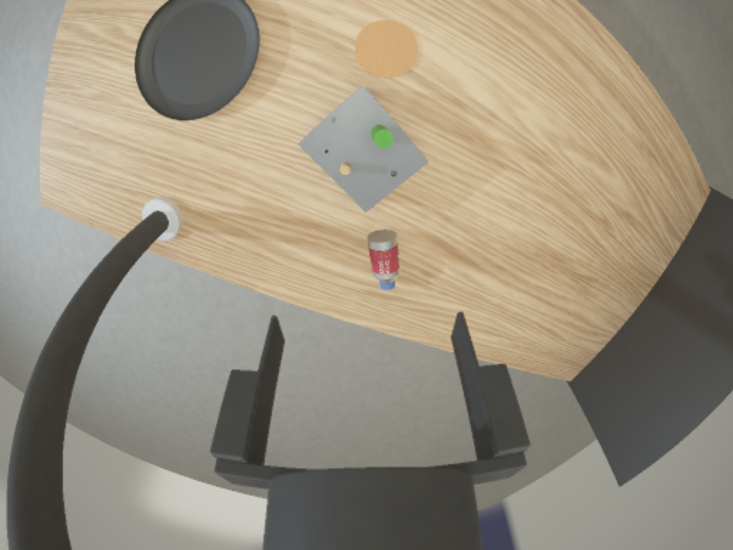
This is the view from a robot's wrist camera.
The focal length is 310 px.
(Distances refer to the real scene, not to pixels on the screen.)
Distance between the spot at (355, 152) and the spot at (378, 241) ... 16.5 cm
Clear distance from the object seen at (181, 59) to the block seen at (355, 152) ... 13.2 cm
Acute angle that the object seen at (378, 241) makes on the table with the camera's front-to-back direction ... 3 deg
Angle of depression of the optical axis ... 57 deg
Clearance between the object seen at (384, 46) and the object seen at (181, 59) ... 14.8 cm
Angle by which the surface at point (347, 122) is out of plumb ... 90 deg
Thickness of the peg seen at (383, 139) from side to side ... 2.4 cm
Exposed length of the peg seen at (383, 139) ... 6.8 cm
